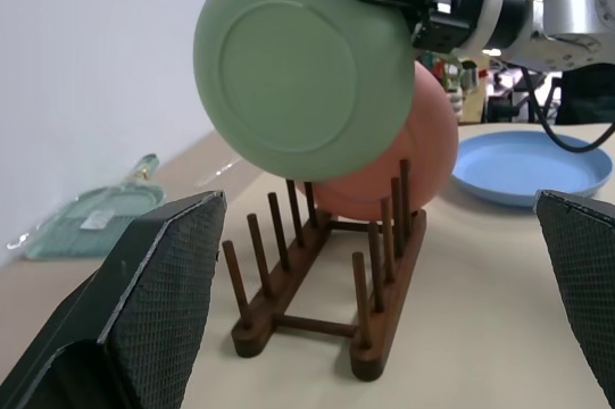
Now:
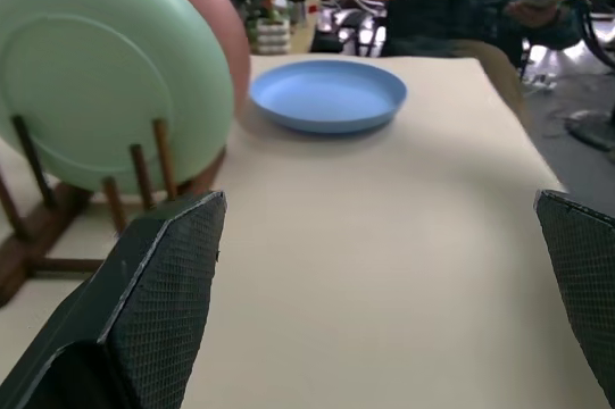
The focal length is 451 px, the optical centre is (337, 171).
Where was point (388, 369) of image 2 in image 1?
out of view
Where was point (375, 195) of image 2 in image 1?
hidden
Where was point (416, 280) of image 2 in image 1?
out of view
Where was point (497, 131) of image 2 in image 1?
out of view
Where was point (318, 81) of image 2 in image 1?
[508, 151]
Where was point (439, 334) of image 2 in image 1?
out of view
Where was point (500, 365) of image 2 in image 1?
out of view
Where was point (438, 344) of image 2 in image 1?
out of view
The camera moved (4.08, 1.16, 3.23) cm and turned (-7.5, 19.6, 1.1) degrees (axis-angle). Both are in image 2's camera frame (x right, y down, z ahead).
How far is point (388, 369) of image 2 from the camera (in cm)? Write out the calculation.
In image 1: out of view, so can't triangulate
Depth by eye ≈ 25.2 cm
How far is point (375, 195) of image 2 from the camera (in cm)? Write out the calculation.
In image 1: hidden, so can't triangulate
Depth by eye ≈ 40.3 cm
